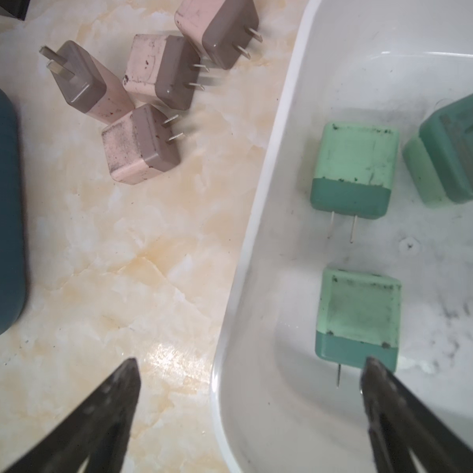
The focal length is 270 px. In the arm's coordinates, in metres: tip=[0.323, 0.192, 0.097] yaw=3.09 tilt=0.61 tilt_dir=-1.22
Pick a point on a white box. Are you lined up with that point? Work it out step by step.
White box: at (289, 82)
Spot straight below the gripper: (288, 325)
Gap right in the picture ≈ 0.011 m
Gap up in the picture ≈ 0.116 m
Picture right, in the arm's axes = (cos(yaw), sin(yaw)) = (cos(3.09), sin(3.09)) = (-0.999, 0.052)
Picture up, in the arm's axes = (-sin(yaw), cos(yaw)) = (-0.052, -0.999)
Move = gap right × picture right + gap up × picture up = 0.011 × (-0.999, 0.052) + 0.116 × (-0.052, -0.999) = (-0.017, -0.115) m
Target = tip + move = (0.323, 0.192) + (-0.017, -0.115) = (0.306, 0.077) m
Distance to move = √((-0.017)² + (-0.115)²) = 0.116 m
Lined up (within 0.02 m)? 0.116 ≥ 0.02, so no
